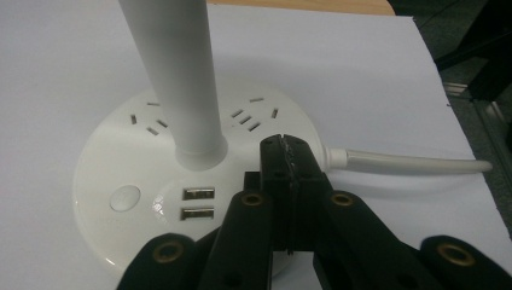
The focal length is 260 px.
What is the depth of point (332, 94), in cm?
19.5
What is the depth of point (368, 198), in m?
0.145
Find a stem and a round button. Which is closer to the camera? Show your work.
Stem: at (175, 77), depth ~ 8.2 cm
Round button: at (124, 197), depth ~ 11.0 cm
Comparison: 8.2 < 11.0
Closer: stem
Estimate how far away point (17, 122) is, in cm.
17.3
